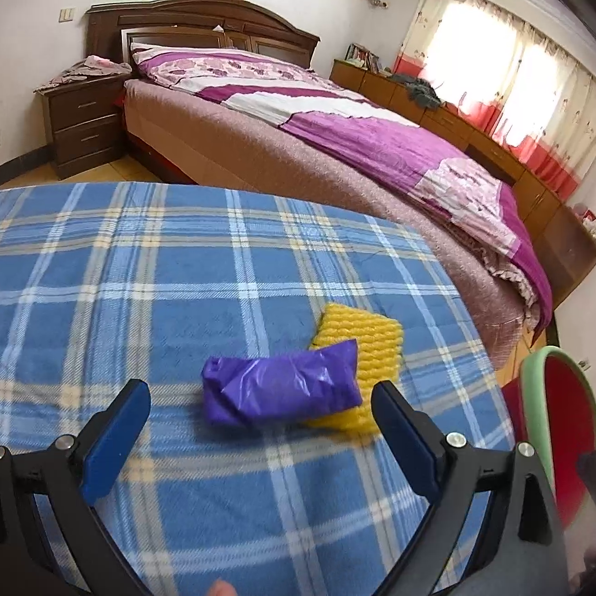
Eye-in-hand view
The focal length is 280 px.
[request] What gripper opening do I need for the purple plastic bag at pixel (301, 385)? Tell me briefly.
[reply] Width-wise, the purple plastic bag at pixel (301, 385) comes in at 1.2 inches.
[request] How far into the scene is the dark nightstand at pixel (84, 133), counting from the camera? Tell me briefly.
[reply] The z-distance from the camera to the dark nightstand at pixel (84, 133) is 40.2 inches.
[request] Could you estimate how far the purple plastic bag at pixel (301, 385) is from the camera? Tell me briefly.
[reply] The purple plastic bag at pixel (301, 385) appears at a camera distance of 4.7 inches.
